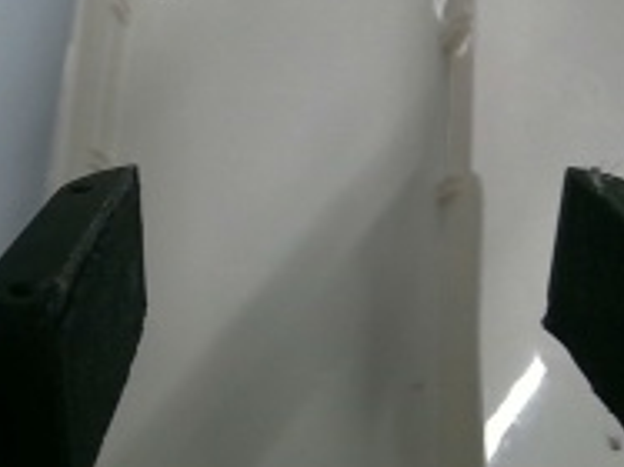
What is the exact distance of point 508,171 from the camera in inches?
6.97

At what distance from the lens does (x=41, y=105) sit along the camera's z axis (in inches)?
6.74

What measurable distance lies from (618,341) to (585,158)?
3.93 inches

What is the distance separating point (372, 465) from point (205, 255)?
6.0cm

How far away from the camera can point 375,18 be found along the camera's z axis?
0.588 ft

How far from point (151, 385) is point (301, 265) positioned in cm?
4.3

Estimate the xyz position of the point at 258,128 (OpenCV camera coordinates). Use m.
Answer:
(-0.013, -0.026, 0.174)

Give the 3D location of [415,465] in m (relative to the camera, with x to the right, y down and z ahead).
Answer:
(0.023, 0.051, 0.167)

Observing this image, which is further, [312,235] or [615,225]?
[312,235]

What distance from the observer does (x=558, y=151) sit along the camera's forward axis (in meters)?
0.178

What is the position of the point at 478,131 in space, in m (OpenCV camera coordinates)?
(0.041, -0.025, 0.178)

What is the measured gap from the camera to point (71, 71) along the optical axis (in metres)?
0.158

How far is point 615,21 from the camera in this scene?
0.601ft

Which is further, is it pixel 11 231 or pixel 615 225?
pixel 11 231

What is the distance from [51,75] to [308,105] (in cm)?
6.4

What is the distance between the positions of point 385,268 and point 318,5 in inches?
2.67

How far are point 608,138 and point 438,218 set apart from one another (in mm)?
48

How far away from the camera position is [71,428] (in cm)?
7.3

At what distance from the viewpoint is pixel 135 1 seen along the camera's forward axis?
17.6cm

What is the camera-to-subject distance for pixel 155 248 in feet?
0.553

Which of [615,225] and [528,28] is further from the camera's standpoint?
[528,28]
